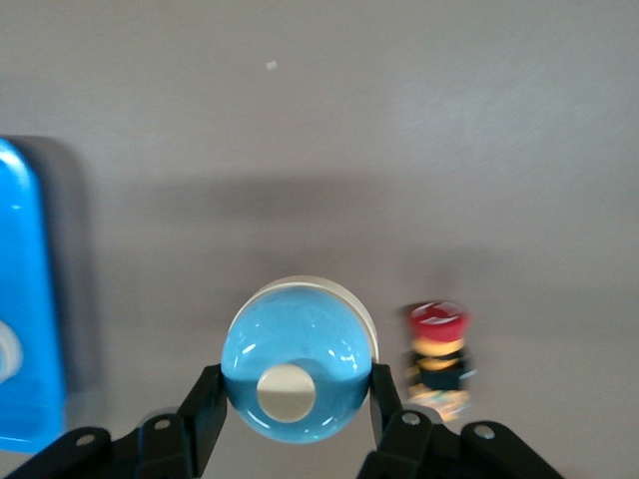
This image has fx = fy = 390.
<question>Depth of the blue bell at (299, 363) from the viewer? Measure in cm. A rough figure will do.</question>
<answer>Around 13cm</answer>
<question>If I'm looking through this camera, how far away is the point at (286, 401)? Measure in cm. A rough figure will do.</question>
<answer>Around 13cm</answer>
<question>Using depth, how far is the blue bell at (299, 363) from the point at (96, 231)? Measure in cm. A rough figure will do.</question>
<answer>Around 25cm</answer>
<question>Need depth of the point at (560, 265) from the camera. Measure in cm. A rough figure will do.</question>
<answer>Around 26cm</answer>
